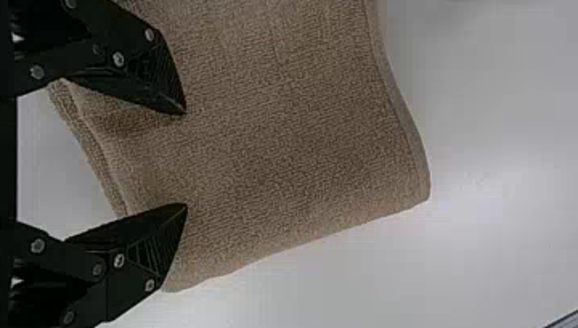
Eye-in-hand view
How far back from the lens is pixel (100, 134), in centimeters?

About 20.2 centimeters

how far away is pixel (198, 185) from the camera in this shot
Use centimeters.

About 20.8 centimeters

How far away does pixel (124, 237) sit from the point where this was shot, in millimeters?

About 153 millimeters

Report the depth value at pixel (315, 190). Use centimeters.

About 21.0 centimeters

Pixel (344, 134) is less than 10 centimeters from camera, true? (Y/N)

N

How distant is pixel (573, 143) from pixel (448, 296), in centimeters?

About 18.0 centimeters

